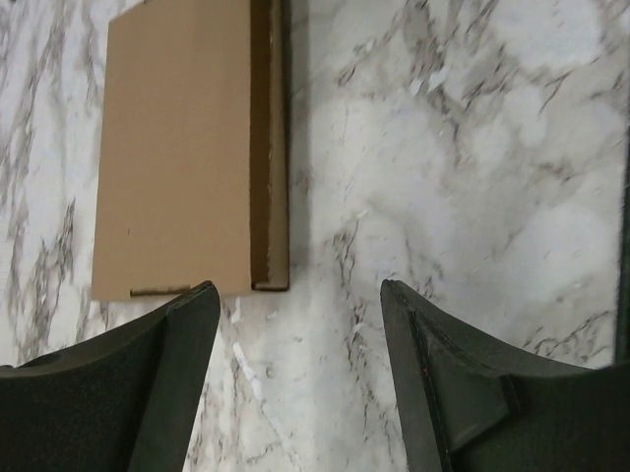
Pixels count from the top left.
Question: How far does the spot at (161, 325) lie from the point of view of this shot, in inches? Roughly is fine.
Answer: 4 inches.

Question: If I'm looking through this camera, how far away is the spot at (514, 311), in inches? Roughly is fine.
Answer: 6 inches.

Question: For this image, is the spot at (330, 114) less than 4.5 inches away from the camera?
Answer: No.

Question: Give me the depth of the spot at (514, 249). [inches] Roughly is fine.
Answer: 6 inches.

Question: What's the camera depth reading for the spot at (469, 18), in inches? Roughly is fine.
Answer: 7 inches.

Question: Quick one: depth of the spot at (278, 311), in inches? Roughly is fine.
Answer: 8 inches.

